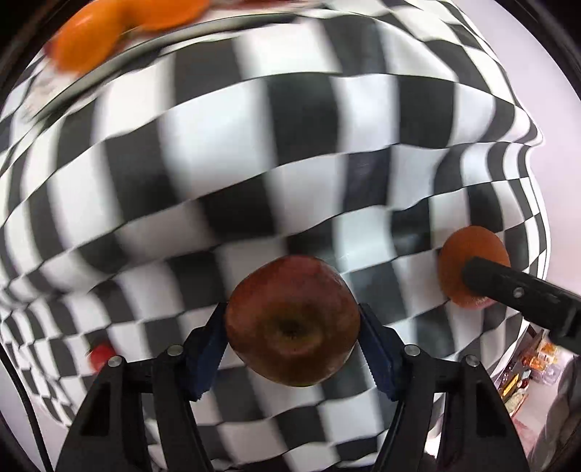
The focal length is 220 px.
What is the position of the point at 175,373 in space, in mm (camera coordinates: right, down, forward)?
(-41, 45, 61)

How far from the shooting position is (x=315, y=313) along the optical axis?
0.09m

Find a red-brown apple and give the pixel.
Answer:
[292, 319]

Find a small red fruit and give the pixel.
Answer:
[102,354]

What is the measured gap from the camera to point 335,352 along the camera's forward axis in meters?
0.09

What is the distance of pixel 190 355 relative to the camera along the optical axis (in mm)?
72

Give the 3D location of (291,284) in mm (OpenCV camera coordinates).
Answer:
(0, 16, 96)

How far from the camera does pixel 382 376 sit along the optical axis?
70mm

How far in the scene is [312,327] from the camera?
9.2cm

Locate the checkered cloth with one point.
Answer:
[254,145]

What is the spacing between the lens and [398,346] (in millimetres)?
75

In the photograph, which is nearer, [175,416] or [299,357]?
[175,416]

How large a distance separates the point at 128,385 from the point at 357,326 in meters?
0.10

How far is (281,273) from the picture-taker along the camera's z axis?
0.10 m

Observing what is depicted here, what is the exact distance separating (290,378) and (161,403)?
0.06 meters

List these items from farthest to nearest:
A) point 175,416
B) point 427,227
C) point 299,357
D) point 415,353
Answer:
point 427,227
point 299,357
point 415,353
point 175,416

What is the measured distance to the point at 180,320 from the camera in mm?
148

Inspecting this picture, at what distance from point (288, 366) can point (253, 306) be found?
0.104 ft

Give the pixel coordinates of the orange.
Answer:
(455,260)

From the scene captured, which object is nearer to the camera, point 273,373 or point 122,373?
point 122,373
